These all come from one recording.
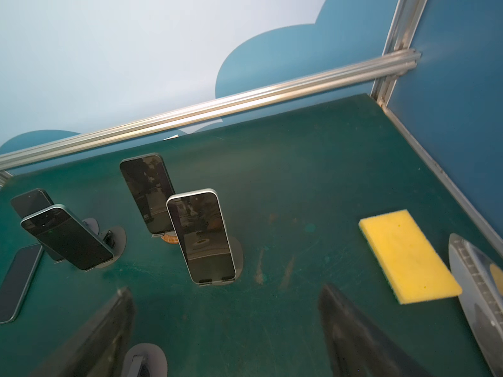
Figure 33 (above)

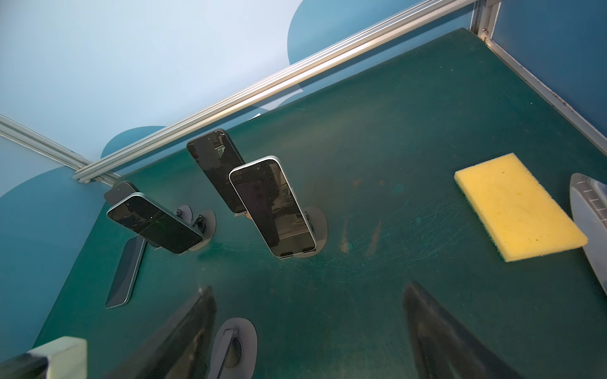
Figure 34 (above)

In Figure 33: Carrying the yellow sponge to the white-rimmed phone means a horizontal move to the left in the frame.
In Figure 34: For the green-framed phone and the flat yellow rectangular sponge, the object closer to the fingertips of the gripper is the flat yellow rectangular sponge.
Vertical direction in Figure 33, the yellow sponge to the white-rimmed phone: up.
